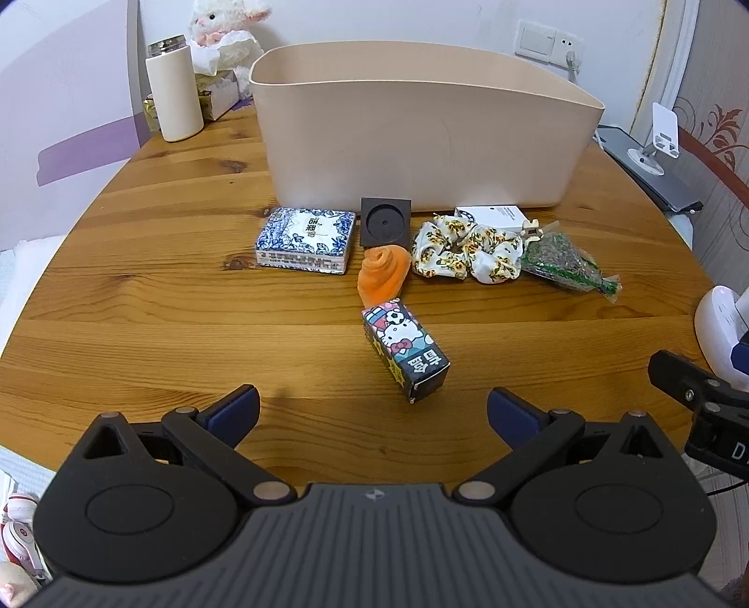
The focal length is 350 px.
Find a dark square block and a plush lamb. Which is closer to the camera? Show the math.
Dark square block: at (385, 220), depth ≈ 22.1 cm
Plush lamb: at (224, 28), depth ≈ 40.1 cm
Compare the depths: 22.1 < 40.1
Answer: dark square block
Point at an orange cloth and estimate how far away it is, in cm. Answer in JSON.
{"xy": [383, 271], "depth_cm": 18.6}
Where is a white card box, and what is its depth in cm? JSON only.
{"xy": [492, 217], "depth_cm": 25.9}
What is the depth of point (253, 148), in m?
0.359
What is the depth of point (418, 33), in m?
0.522
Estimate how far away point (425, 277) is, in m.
0.234
